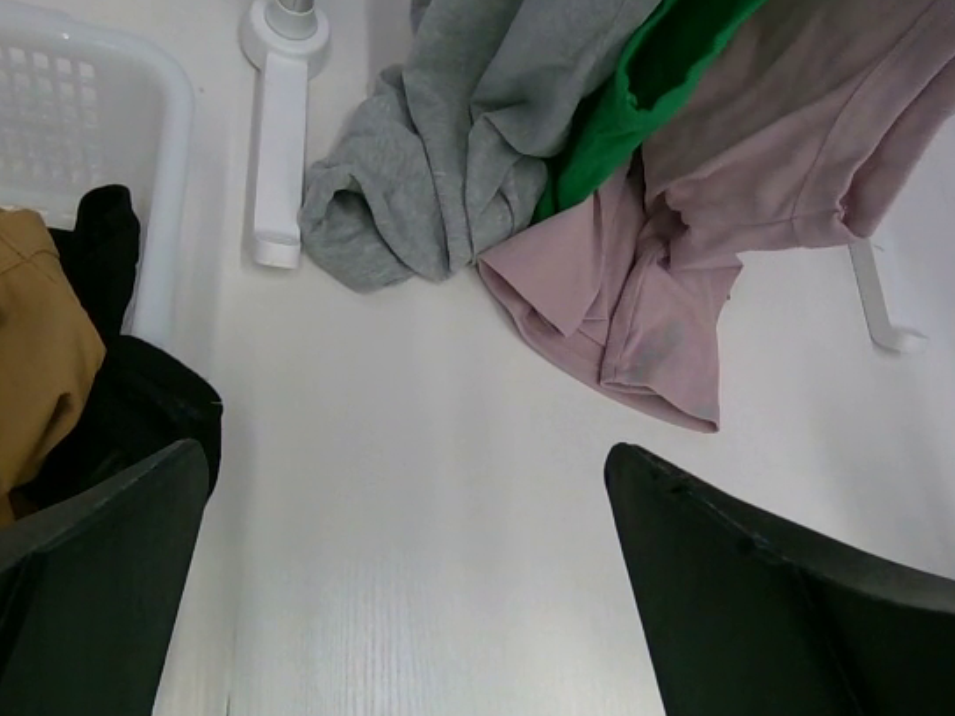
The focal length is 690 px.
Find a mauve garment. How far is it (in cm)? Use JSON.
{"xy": [797, 139], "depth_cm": 33.2}
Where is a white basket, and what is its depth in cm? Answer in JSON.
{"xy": [34, 107], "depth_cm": 35.6}
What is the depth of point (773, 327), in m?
0.546
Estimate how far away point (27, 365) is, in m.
0.262
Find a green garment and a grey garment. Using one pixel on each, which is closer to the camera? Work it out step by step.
Green garment: pixel (692, 25), depth ≈ 32.3 cm
Grey garment: pixel (436, 174), depth ≈ 45.2 cm
Depths: 32.3 < 45.2
Answer: green garment
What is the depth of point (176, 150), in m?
0.327
